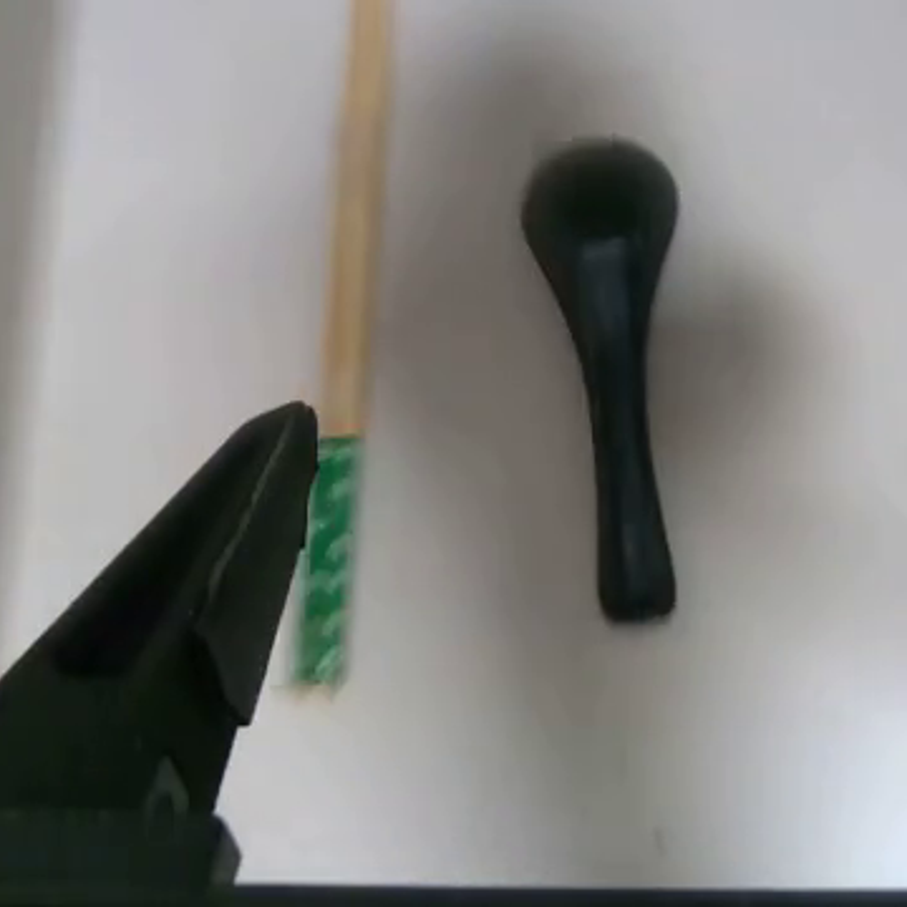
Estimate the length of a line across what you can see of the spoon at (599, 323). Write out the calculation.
True size: about 13.4 cm
Edges: (599, 139), (599, 590)
Apparent size = 590 - 139 = 451 px
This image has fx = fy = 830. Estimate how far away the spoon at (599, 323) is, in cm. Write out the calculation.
Depth = focal length * true size / apparent size = 830 * 13.4 / 451 = 24.7 cm
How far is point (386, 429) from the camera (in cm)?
26.0
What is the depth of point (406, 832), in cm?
24.8
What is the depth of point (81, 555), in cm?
25.6
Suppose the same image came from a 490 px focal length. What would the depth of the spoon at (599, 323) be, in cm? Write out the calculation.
Depth = focal length * true size / apparent size = 490 * 13.4 / 451 = 14.6 cm
